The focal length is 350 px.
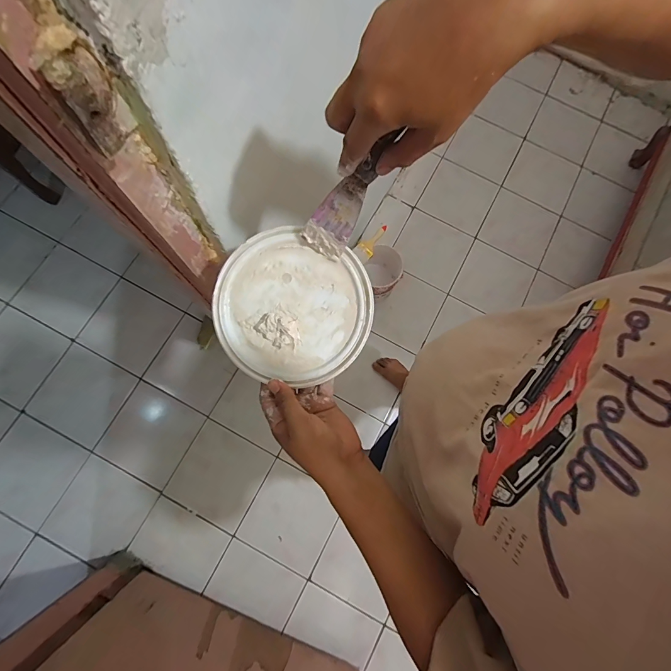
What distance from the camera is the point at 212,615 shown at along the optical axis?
43.95 inches

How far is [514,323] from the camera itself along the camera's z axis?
36.4 centimetres

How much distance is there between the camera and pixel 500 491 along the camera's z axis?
24.6 centimetres

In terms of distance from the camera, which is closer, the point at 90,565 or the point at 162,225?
the point at 162,225

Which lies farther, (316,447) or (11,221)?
(11,221)

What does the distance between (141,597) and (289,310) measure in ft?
3.711

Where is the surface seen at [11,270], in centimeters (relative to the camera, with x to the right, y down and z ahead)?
(-136.3, -27.1, 148.8)

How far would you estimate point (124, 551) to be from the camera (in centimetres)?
127.3

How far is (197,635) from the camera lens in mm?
1008

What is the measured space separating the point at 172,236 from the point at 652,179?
198.2 centimetres

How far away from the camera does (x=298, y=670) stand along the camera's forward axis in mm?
1072

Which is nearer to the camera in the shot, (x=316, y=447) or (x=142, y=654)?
(x=316, y=447)

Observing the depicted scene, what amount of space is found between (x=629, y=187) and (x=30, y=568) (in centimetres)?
297.3

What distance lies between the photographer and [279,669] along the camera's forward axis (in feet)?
3.423

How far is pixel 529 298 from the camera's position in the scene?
149.2 cm

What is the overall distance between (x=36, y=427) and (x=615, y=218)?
8.603 ft

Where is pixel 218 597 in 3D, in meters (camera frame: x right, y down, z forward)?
(-0.402, 0.901, 1.220)

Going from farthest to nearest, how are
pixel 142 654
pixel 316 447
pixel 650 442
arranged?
pixel 142 654 > pixel 316 447 > pixel 650 442

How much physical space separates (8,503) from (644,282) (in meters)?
1.857

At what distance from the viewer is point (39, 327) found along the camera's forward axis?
1.433m

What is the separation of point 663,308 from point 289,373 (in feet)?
1.067

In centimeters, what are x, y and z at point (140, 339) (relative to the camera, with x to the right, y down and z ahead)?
(-80.1, 1.7, 145.5)

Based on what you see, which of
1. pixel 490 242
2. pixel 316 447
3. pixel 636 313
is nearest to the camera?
pixel 636 313
